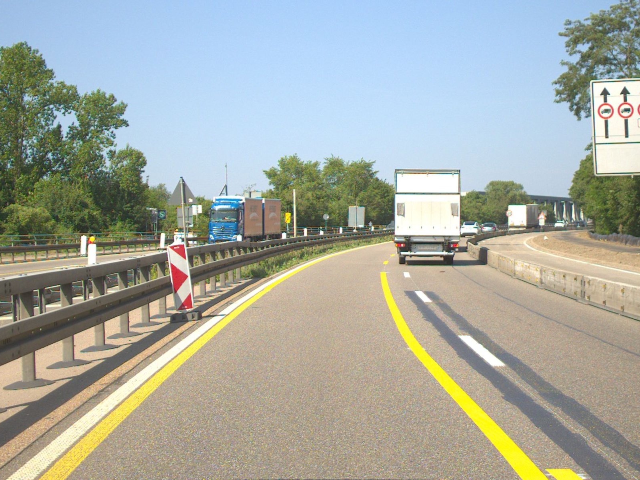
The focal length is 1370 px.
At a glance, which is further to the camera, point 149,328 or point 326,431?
point 149,328

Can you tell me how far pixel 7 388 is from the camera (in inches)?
523

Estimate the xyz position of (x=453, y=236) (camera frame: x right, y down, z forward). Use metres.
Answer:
(4.62, -0.13, 47.32)

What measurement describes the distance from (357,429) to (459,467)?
1595 mm

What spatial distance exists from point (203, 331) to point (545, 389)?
701 cm

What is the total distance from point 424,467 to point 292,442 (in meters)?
1.29

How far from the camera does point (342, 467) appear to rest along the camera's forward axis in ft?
27.7

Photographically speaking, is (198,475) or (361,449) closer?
(198,475)

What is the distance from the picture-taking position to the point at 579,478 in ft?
27.5

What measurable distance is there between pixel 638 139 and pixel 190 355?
158 feet

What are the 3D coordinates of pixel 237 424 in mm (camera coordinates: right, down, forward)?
(-609, 1355, 10127)

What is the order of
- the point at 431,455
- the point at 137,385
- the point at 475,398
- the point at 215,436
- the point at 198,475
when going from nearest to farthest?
the point at 198,475, the point at 431,455, the point at 215,436, the point at 475,398, the point at 137,385

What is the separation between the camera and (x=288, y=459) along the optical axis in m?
8.70

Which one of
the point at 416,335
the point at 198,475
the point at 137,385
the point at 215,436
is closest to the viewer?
the point at 198,475

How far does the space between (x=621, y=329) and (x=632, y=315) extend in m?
2.69

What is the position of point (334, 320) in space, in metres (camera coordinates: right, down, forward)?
(0.22, 1.21, 20.88)

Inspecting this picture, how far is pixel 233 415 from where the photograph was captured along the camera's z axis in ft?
35.2

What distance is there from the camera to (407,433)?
9.85 meters

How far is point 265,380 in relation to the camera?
1311cm

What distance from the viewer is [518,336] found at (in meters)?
18.1

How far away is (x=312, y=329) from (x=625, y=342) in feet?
14.6

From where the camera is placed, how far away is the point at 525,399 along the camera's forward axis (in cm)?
1195

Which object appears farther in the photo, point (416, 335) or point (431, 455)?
point (416, 335)
